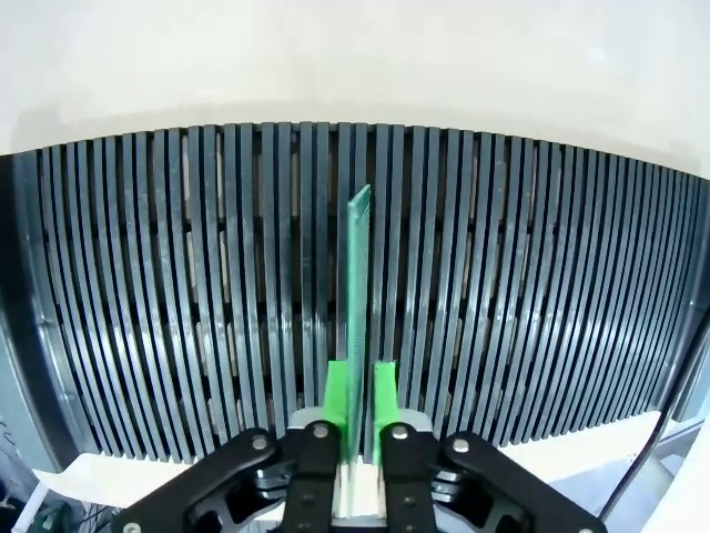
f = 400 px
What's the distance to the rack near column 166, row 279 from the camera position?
16.6 cm
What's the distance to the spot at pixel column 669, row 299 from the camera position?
21.2 cm
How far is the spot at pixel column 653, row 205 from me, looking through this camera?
18.7 cm
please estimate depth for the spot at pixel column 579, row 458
26.6 cm
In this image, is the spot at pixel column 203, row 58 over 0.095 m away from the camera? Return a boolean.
True
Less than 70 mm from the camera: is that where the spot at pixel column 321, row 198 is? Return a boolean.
False
